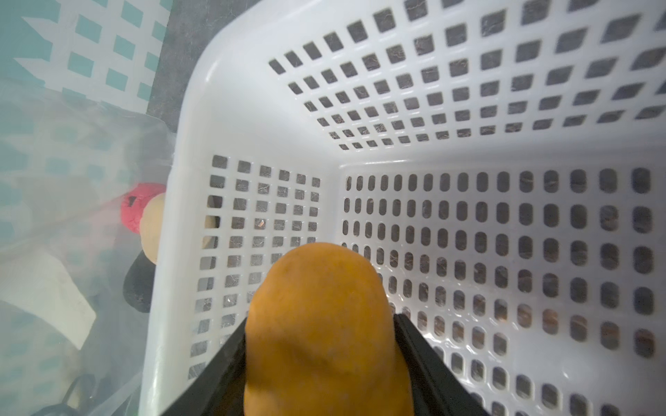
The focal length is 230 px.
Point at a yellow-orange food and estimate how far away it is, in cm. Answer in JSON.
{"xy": [327, 364], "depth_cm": 6.4}
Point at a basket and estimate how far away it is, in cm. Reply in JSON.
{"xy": [445, 136], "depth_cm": 12.9}
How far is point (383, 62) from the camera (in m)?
0.096
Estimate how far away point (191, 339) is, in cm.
12.0
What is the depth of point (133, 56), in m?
0.470
